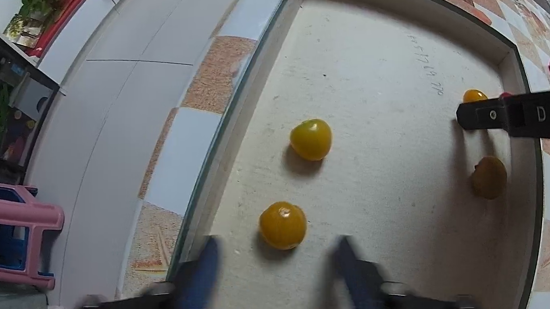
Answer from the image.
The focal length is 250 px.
If the image is given a quarter turn clockwise, would the tan round fruit at (x=489, y=176) end up above or below the yellow cherry tomato at (x=283, y=221)? Return JSON.
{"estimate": "below"}
If this photo were flipped top to bottom, which half would the part of the shallow beige tray at (x=377, y=58) appear in, right or left? Return JSON.
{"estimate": "right"}
Which side edge, left or right, could the shallow beige tray at (x=377, y=58) reach only after the longer sideways trip? Return JSON.
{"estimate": "left"}
When swapping the yellow cherry tomato at (x=283, y=221) and the tan round fruit at (x=489, y=176), which object travels toward the right of the frame: the yellow cherry tomato at (x=283, y=221) or the tan round fruit at (x=489, y=176)? Return JSON.
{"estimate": "the yellow cherry tomato"}
